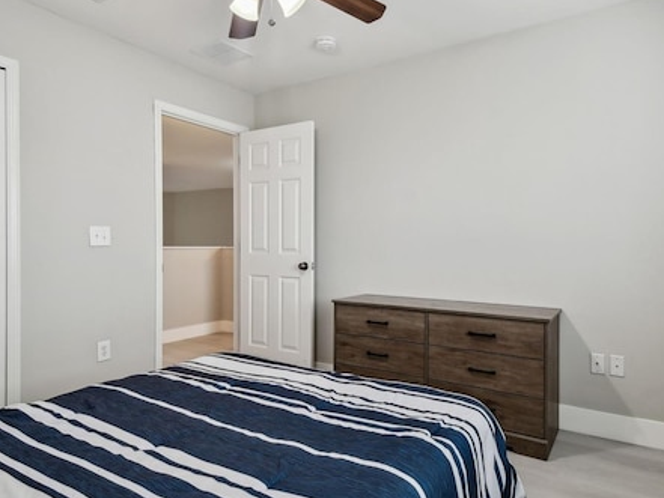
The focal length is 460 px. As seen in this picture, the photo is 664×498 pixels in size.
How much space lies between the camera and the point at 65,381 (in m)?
2.95

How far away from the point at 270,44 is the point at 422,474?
2.96m

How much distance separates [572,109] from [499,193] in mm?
672

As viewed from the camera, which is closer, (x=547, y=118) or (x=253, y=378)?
(x=253, y=378)

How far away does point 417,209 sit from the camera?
340 centimetres

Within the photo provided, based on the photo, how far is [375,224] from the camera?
3.64 m

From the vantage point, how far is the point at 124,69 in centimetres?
326

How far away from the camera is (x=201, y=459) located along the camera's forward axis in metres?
1.23

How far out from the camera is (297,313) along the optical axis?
12.5 feet

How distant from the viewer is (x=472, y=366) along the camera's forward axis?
265cm

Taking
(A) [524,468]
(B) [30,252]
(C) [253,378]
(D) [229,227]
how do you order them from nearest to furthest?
(C) [253,378] → (A) [524,468] → (B) [30,252] → (D) [229,227]

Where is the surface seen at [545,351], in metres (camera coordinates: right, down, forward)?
(1.15, 0.55, 2.40)

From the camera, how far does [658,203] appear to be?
2488mm

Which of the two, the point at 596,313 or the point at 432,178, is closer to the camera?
the point at 596,313

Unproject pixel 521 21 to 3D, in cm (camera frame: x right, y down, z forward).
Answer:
(120, -143, 281)

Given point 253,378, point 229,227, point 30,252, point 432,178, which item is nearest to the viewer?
point 253,378

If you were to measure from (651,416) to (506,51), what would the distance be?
2.40 metres

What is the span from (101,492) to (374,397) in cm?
90

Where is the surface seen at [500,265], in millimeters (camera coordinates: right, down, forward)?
(1135, 110, 3020)

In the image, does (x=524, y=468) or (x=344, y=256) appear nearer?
(x=524, y=468)

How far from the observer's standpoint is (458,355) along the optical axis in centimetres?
271

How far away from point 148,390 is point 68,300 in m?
1.51

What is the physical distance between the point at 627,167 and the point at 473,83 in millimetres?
1137
